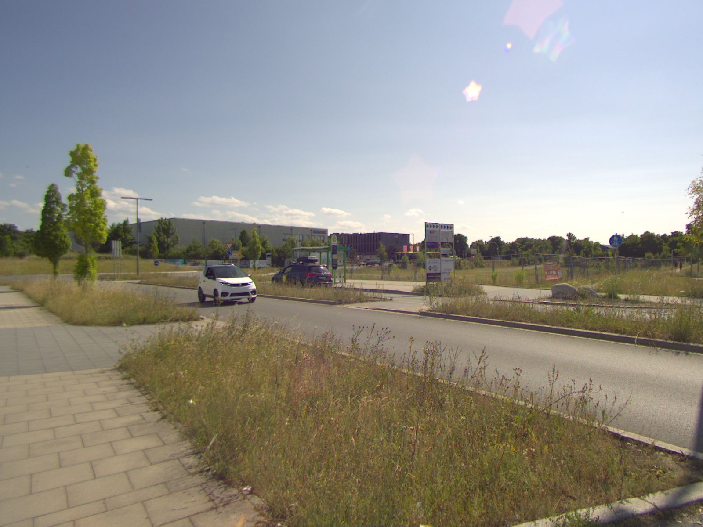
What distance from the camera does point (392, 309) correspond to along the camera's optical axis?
12.8 metres

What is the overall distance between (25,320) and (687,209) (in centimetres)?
2592

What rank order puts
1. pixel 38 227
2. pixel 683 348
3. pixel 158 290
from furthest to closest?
pixel 38 227 > pixel 158 290 > pixel 683 348

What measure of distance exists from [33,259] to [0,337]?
1961 inches

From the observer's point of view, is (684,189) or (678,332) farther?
(684,189)

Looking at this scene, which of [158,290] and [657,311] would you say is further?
[158,290]

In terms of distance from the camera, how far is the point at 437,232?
22.1 m

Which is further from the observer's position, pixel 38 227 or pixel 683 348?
pixel 38 227

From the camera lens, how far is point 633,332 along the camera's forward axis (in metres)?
7.80

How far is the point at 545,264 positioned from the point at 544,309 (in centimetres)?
1712

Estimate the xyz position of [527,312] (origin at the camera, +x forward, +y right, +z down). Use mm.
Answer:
(10089, 4215, 1133)

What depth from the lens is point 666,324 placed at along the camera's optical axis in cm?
757

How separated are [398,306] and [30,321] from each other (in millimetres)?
9472

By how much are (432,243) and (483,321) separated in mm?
11922

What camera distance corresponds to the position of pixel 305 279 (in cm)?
2132

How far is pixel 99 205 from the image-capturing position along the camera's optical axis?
59.4ft

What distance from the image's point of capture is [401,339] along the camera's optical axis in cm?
853

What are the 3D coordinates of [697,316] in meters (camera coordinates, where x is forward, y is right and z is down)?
(7.28, 6.16, 0.91)

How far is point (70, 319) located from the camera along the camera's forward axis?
11.5 metres

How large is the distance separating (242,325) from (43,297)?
499 inches

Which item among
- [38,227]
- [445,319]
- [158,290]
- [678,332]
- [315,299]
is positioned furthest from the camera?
[38,227]

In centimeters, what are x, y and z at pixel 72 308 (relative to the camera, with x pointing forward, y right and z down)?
(1228, -751, 117)

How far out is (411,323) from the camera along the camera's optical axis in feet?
33.5
